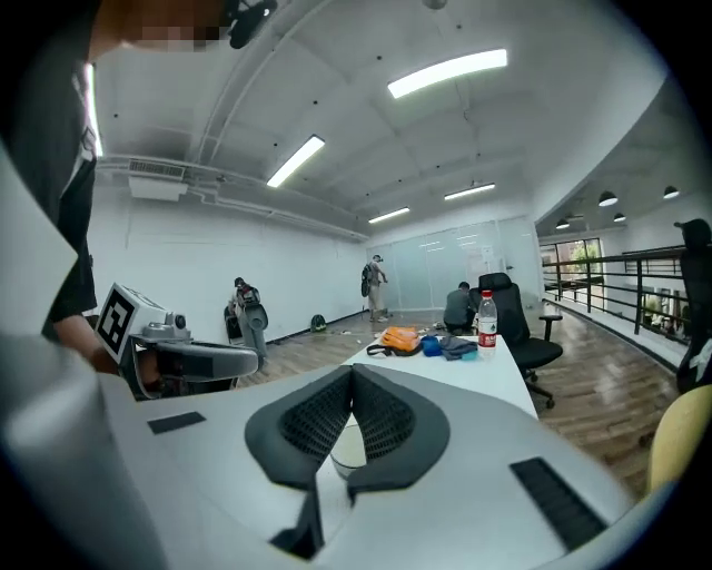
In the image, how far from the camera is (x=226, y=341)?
2.72 m

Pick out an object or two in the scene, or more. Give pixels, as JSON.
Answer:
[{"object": "cup", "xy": [348, 445]}]

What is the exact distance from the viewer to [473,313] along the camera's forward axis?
2.52 meters

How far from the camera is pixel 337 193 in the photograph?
4.55 meters

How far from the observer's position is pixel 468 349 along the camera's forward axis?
19.62 inches

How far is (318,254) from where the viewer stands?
4843 mm

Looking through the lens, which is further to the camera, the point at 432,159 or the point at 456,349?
the point at 432,159

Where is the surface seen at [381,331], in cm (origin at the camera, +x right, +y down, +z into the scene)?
(63.7, 110.9, 368.9)

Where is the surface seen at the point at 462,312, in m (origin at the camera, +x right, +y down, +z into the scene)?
(1.830, 0.503, 2.502)

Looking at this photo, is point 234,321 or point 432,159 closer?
point 234,321

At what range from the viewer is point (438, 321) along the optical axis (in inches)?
147.55

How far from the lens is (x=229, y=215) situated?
3005 mm

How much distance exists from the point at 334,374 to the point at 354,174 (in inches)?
183.77

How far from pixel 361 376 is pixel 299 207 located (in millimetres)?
4519

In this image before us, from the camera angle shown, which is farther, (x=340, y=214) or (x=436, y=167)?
(x=340, y=214)

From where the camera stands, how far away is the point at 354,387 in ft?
0.32

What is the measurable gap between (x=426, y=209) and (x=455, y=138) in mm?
2527

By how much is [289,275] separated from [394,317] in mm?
3111
